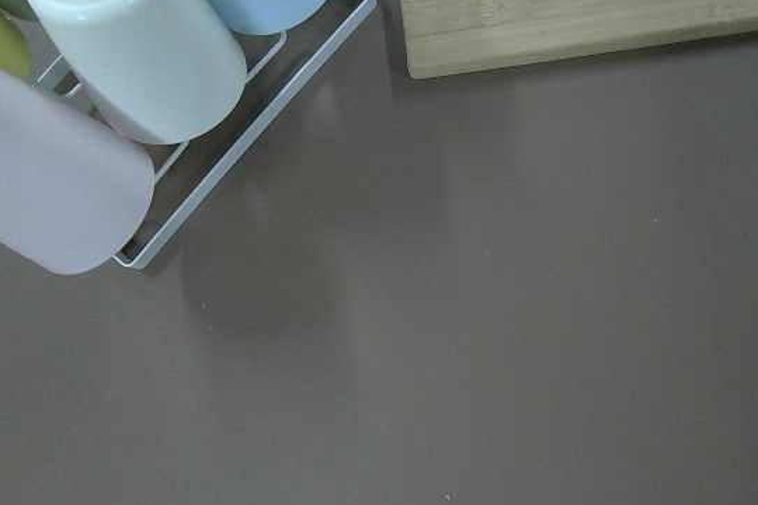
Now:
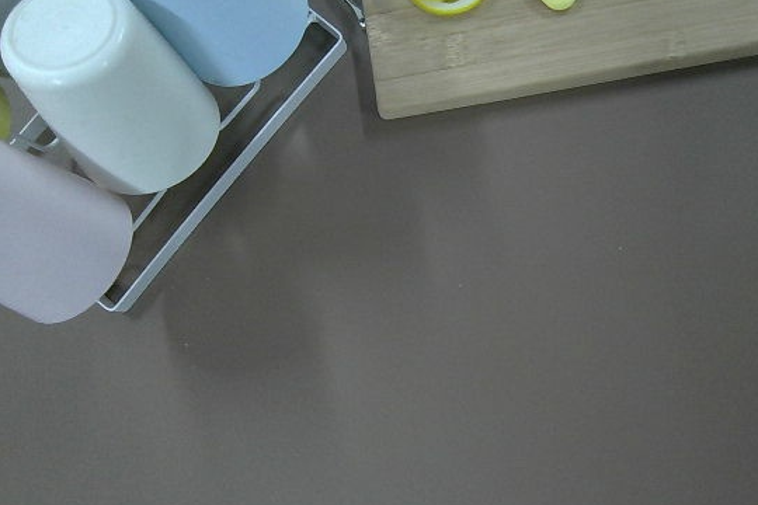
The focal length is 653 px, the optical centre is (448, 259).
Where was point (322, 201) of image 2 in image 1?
[346, 161]
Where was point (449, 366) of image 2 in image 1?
[473, 336]
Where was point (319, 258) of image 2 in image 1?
[342, 221]
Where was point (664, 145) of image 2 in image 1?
[705, 115]
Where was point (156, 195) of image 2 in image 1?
[178, 147]
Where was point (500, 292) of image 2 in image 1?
[528, 262]
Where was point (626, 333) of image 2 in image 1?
[657, 308]
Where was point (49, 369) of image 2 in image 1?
[64, 324]
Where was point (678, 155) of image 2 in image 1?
[719, 125]
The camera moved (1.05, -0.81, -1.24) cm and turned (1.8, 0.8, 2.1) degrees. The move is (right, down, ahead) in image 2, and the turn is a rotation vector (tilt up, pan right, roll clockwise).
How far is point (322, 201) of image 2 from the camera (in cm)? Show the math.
Same point in image 1: (346, 161)
Lens distortion: small
With the camera's turn undone = (346, 161) rotated by (-1.8, -0.8, -2.1) degrees = (334, 186)
Parallax in y = 186 - 201 = -15 px
Pixels from centre = 186 - 259 = -73 px
Depth = (focal length * move down - pixels from centre * move ahead) / parallax = (653 * (-0.81) - (-73) * (-1.24)) / (-15) = (-528.93 - 90.52) / (-15) = -619.45 / (-15) = 41.3 cm
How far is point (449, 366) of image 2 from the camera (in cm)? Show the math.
Same point in image 1: (473, 336)
Lens distortion: small
With the camera's turn undone = (473, 336) rotated by (-1.8, -0.8, -2.1) degrees = (467, 356)
Parallax in x = 467 - 449 = 18 px
Pixels from centre = 467 - 448 = 19 px
Depth = (focal length * move right - pixels from centre * move ahead) / parallax = (653 * 1.05 - 19 * (-1.24)) / 18 = (685.65 - (-23.56)) / 18 = 709.21 / 18 = 39.4 cm
